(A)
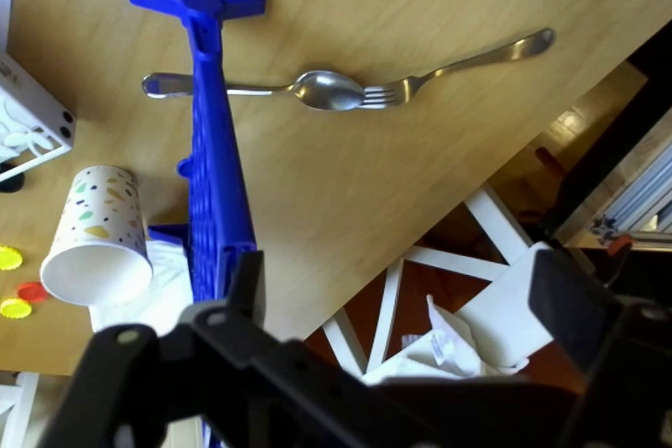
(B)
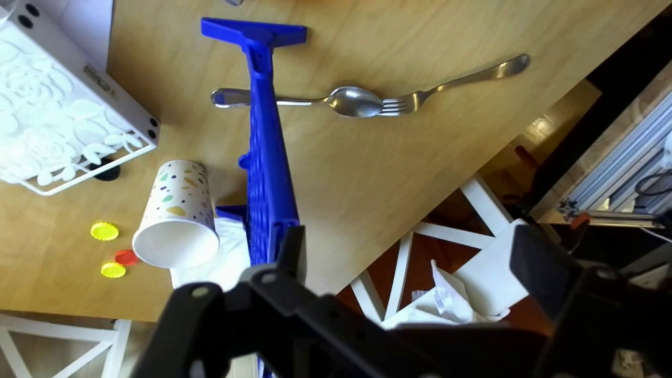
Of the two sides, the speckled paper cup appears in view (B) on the left.
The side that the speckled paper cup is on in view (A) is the left.
